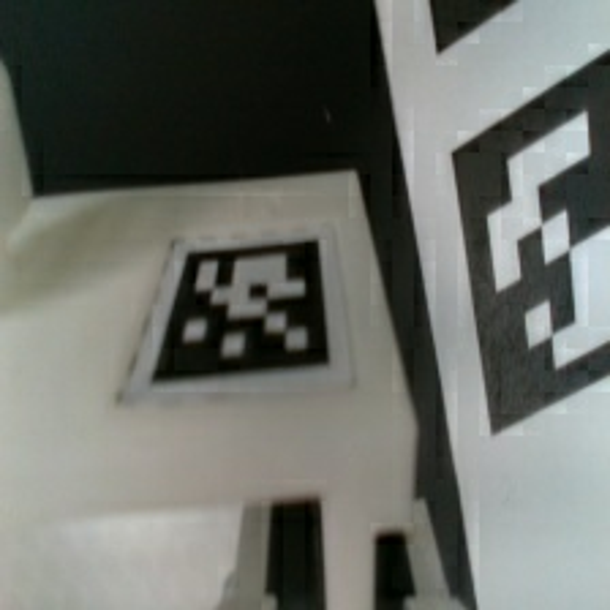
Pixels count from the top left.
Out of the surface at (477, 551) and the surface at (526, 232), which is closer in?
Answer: surface at (526, 232)
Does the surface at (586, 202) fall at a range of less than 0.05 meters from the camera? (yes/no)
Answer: no
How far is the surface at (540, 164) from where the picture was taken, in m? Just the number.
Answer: 0.11
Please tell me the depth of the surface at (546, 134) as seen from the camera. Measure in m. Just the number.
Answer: 0.10
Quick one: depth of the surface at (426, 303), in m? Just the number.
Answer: 0.11
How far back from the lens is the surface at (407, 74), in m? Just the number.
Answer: 0.10
